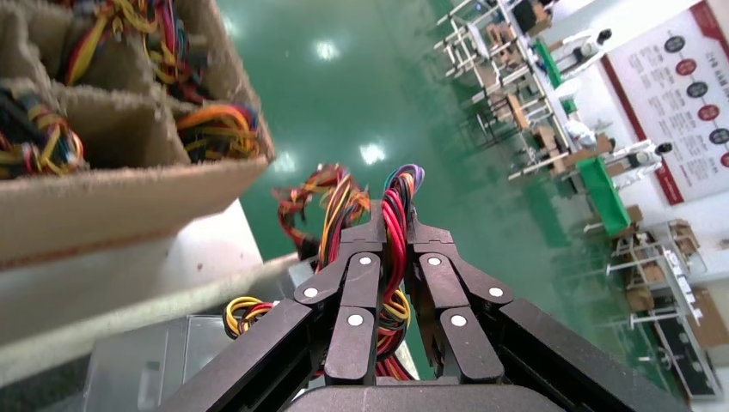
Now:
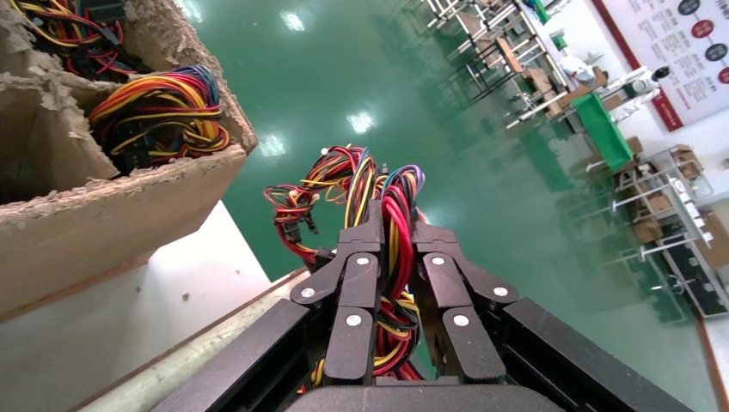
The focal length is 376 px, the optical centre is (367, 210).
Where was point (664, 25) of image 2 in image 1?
[672, 104]
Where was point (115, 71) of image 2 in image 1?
[194, 97]
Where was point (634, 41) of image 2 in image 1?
[643, 115]
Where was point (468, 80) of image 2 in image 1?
[477, 128]
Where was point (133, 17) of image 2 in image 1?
[210, 64]
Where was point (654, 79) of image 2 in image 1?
[657, 153]
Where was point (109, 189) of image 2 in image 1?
[186, 171]
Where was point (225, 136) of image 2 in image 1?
[256, 149]
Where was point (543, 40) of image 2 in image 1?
[552, 102]
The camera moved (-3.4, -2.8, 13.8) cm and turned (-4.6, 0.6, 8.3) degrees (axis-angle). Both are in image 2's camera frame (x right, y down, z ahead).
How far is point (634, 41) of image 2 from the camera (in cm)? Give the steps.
Same point in image 1: (643, 115)
Lens distortion: small
Corrected for the turn = (643, 115) rotated by (4.6, -0.6, -8.3) degrees = (626, 43)
Disparity in x = 626 - 634 = -8 px, too small to triangulate
Depth by eye ~ 568.1 cm
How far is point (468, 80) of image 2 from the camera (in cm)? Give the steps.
Same point in image 1: (477, 128)
Lens distortion: small
Corrected for the turn = (477, 128) rotated by (4.6, -0.6, -8.3) degrees = (460, 81)
Disparity in x = 460 - 468 = -8 px, too small to triangulate
Depth by eye ~ 382.8 cm
